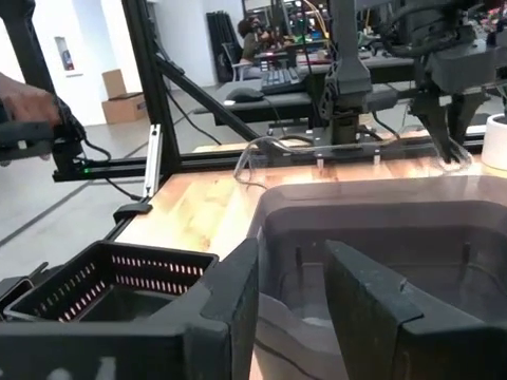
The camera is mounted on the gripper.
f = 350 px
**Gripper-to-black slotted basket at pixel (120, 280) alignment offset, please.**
0.165 meters to the left and 0.165 meters down in the tool frame.

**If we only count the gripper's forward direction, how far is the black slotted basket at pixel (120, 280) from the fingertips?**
About 0.220 meters.

